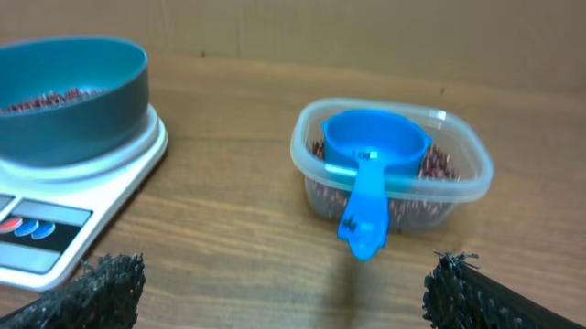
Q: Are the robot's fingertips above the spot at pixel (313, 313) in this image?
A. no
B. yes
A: B
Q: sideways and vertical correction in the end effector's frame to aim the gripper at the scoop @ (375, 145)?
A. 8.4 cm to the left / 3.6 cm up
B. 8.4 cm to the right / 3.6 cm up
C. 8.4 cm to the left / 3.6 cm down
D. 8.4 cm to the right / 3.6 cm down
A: D
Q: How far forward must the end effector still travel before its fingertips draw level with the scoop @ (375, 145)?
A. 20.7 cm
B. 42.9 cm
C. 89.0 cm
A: A
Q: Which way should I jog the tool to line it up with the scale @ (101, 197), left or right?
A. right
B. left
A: B
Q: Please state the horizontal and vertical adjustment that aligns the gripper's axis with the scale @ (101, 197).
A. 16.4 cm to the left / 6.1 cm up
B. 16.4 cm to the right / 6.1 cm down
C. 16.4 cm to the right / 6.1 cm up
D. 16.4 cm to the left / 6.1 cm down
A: D
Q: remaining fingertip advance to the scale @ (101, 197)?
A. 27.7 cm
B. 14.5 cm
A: B
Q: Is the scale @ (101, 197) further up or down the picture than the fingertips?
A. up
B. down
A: A
